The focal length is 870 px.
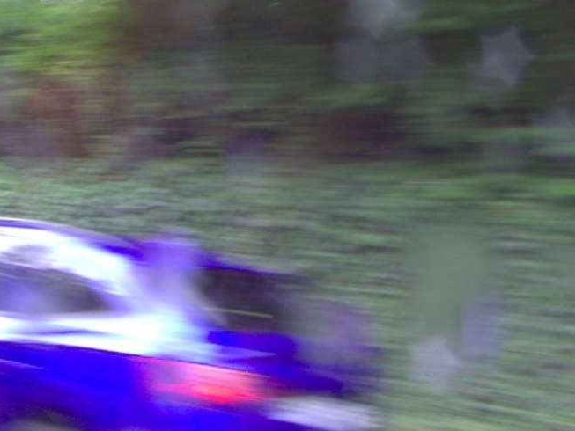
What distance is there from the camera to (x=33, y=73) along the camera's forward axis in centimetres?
940

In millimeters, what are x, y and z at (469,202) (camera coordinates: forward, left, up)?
(6498, -1374, 91)

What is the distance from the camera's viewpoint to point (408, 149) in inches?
294

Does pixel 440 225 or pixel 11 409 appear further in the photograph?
pixel 440 225

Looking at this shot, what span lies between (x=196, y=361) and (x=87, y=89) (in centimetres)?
586

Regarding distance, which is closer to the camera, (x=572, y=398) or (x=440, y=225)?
(x=572, y=398)

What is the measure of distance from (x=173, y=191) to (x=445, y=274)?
9.75 feet

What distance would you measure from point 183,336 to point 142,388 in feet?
0.92

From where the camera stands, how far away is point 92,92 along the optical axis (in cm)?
902

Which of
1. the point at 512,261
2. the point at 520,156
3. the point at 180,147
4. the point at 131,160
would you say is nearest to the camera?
the point at 512,261

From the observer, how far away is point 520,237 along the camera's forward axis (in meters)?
6.19

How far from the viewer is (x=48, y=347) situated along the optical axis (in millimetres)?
4040

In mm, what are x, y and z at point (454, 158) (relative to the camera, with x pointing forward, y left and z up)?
(7088, -1365, 439)

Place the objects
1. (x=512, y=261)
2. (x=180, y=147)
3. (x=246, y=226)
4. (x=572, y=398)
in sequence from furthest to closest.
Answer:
(x=180, y=147) → (x=246, y=226) → (x=512, y=261) → (x=572, y=398)

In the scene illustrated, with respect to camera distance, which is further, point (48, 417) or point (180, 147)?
point (180, 147)

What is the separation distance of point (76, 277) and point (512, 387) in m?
3.36

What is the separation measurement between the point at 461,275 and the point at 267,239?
1.87 metres

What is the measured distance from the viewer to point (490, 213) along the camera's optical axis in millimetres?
6377

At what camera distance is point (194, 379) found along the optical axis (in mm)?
3698

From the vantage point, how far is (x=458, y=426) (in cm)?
628

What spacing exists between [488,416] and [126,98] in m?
4.63

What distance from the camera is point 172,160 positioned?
8.88 meters

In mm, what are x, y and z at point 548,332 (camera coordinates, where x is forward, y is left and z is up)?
(6043, -1864, -794)
